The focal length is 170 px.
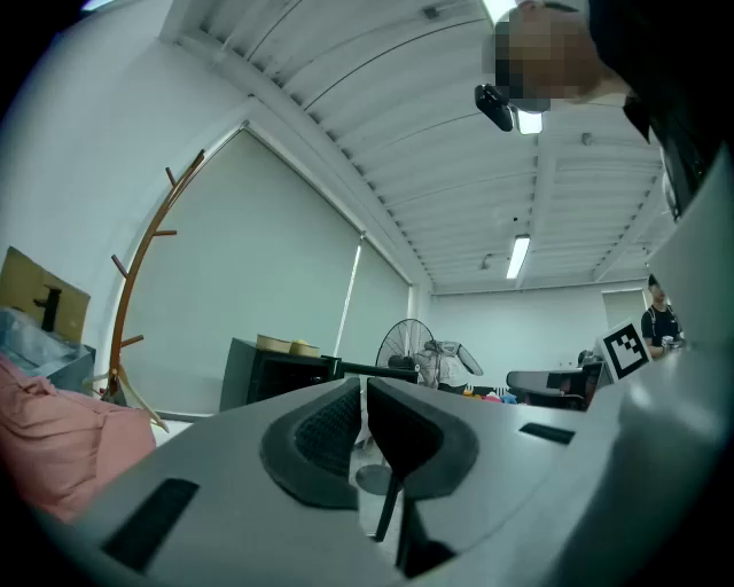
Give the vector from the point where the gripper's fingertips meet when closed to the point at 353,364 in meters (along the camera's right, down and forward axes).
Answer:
(-0.049, 0.255, 0.610)

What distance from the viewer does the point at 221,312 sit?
35.77 inches

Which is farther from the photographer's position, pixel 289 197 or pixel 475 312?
pixel 475 312

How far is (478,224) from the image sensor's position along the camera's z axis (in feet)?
6.544

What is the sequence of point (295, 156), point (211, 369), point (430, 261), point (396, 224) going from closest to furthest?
1. point (211, 369)
2. point (295, 156)
3. point (396, 224)
4. point (430, 261)

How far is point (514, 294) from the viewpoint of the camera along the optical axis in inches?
111.61

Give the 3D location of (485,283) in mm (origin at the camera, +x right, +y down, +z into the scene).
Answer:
(2568, -203, 3179)

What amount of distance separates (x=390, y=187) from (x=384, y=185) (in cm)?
7.2

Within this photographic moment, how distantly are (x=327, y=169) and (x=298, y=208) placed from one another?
49.7 cm

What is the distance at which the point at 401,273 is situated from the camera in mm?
2930

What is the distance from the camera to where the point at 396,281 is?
2838mm

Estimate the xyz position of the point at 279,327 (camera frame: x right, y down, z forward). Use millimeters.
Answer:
(-642, 260, 1235)

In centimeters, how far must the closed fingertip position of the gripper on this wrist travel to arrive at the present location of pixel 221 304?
120.2

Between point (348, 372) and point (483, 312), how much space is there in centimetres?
347.8

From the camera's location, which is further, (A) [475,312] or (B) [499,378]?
(A) [475,312]

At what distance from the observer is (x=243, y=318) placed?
1023 mm

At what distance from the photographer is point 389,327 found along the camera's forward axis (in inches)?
101.58

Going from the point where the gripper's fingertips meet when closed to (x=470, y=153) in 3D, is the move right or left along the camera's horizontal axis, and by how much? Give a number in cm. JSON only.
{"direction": "right", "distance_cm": 100.8}

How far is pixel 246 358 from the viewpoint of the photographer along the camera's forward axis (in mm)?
518

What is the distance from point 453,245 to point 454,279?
113.3cm

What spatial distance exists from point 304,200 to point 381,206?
39.46 inches

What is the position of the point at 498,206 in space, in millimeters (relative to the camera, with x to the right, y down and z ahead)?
(1637, -1051, 1650)

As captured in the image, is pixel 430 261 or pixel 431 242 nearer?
pixel 431 242

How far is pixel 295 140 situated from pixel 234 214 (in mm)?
871

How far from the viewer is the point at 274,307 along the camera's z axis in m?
1.216

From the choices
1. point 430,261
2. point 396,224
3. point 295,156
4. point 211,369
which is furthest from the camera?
point 430,261

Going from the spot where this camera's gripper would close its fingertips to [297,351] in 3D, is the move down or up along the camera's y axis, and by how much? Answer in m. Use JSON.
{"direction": "down", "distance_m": 0.190}
